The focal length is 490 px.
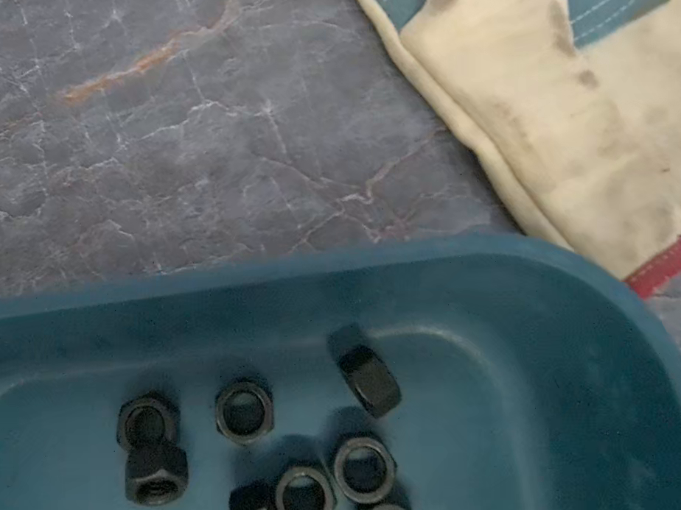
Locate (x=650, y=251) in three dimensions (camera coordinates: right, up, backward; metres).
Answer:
(0.101, 0.000, -0.196)

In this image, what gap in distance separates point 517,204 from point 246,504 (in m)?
0.14

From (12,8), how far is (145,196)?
0.10 m

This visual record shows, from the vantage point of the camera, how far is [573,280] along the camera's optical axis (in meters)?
0.14

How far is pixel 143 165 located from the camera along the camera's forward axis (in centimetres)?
19.9

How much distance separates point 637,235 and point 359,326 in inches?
3.88

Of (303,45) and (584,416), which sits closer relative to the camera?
(584,416)

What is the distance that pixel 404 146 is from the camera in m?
0.21

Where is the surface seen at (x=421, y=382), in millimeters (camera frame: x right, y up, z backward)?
(28, -45, -192)

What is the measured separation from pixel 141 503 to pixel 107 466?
2.3 centimetres

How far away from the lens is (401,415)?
0.19 metres

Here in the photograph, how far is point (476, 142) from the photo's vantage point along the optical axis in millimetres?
206

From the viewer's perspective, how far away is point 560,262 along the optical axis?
0.463 ft

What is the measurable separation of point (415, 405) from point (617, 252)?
85 millimetres

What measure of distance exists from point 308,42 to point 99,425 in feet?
0.56

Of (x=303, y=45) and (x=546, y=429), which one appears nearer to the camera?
(x=546, y=429)

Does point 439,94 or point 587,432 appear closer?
point 587,432

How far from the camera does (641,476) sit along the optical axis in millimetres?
149

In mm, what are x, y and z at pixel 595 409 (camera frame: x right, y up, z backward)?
(73, -44, -164)

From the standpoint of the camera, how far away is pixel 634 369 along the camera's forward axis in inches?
5.72

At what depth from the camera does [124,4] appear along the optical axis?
212mm
